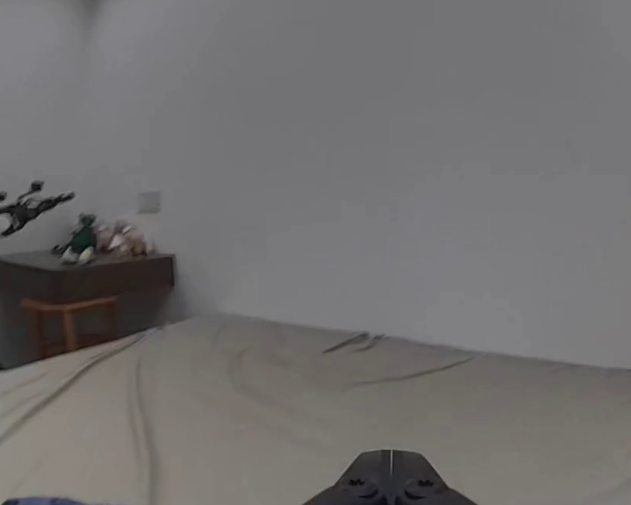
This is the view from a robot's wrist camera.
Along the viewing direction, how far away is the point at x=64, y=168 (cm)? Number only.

241.6

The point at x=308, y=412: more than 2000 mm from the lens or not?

no

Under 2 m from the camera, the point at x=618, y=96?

yes

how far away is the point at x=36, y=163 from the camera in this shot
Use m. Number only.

2.269

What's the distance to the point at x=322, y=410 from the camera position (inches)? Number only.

36.2

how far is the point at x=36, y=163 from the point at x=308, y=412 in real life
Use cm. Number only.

228.7

